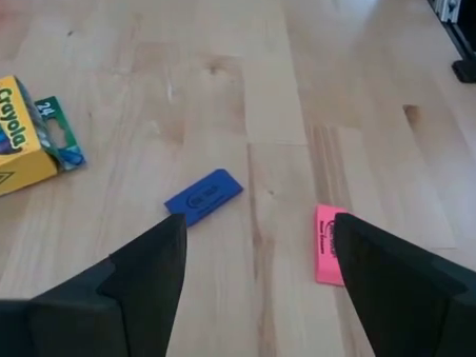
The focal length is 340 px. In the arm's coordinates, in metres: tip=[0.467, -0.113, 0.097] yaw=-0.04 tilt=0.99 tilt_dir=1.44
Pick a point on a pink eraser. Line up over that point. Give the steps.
Pink eraser: at (328, 271)
Going straight down, the gripper lands at: (225, 309)
Offset right in the picture ≈ 0.060 m
Offset up in the picture ≈ 0.022 m
Picture right, in the arm's axes = (cos(yaw), sin(yaw)) = (cos(-0.04), sin(-0.04)) = (0.999, -0.040)
Picture up, in the arm's axes = (-sin(yaw), cos(yaw)) = (0.040, 0.999)
Move = offset right × picture right + offset up × picture up = 0.060 × (0.999, -0.040) + 0.022 × (0.040, 0.999) = (0.061, 0.020) m
Goal = tip + move = (0.467, -0.113) + (0.061, 0.020) = (0.528, -0.093) m
Length of the move = √(0.061² + 0.020²) = 0.064 m
Already lined up (within 0.02 m)? 0.064 ≥ 0.02, so no
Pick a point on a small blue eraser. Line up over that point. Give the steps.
Small blue eraser: at (194, 203)
Going straight down, the gripper lands at: (225, 309)
Offset right in the picture ≈ -0.022 m
Offset up in the picture ≈ 0.061 m
Picture right, in the arm's axes = (cos(yaw), sin(yaw)) = (cos(-0.04), sin(-0.04)) = (0.999, -0.040)
Picture up, in the arm's axes = (-sin(yaw), cos(yaw)) = (0.040, 0.999)
Move = offset right × picture right + offset up × picture up = -0.022 × (0.999, -0.040) + 0.061 × (0.040, 0.999) = (-0.020, 0.062) m
Goal = tip + move = (0.467, -0.113) + (-0.020, 0.062) = (0.447, -0.051) m
Length of the move = √((-0.020)² + 0.062²) = 0.065 m
Already lined up (within 0.02 m)? 0.065 ≥ 0.02, so no
